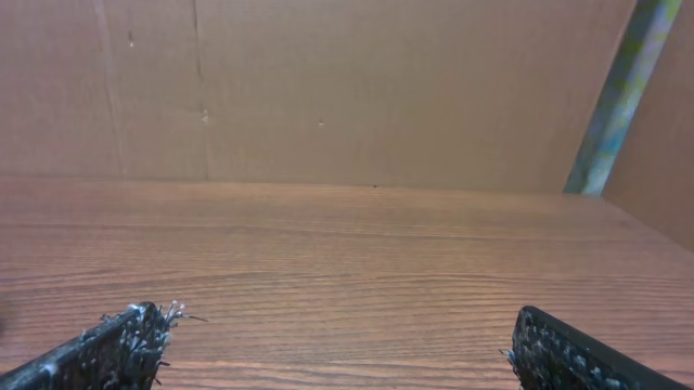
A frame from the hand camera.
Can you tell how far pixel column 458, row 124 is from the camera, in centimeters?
60.4cm.

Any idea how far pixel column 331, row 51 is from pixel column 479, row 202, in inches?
13.8in.

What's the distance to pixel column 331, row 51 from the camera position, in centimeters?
54.7cm.

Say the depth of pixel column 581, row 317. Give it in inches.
14.2in.

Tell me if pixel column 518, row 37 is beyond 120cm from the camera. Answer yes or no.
No.

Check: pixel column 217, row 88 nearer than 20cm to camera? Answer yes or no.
No.

